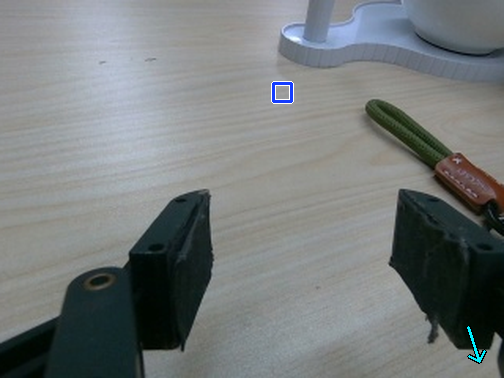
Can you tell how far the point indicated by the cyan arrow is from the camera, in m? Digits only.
0.116
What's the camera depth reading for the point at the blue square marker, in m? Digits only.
0.242
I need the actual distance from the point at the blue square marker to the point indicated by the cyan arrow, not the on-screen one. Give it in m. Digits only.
0.191
